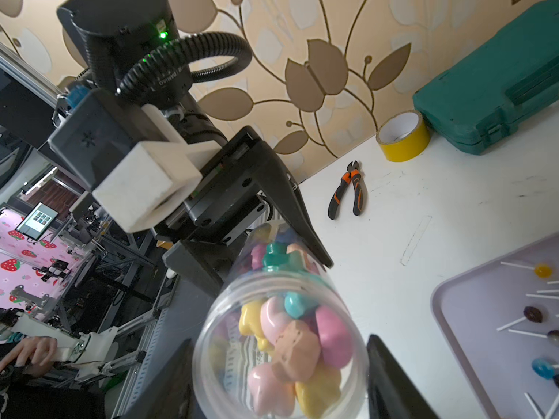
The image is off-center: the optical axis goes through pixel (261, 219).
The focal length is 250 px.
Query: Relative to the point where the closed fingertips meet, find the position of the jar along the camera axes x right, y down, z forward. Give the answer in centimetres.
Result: 0.3, 0.1, 0.0
